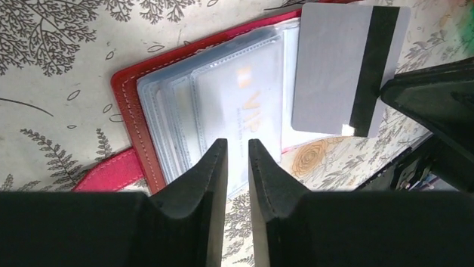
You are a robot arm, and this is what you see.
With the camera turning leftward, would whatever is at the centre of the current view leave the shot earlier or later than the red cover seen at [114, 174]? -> Earlier.
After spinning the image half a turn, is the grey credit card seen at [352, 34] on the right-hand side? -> No.
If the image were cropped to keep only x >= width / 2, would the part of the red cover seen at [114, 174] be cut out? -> Yes.
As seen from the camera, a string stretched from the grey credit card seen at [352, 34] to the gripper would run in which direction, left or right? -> Left.
